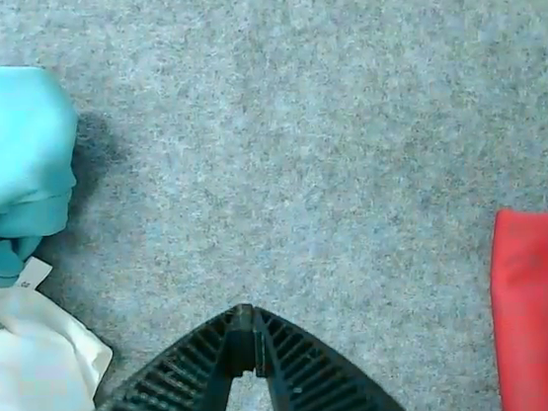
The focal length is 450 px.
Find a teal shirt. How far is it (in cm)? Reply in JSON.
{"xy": [17, 148], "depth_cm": 18.9}
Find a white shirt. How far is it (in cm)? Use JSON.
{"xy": [22, 375], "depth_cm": 20.0}
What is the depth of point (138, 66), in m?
0.23
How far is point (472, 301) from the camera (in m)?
0.23
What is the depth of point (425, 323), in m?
0.23
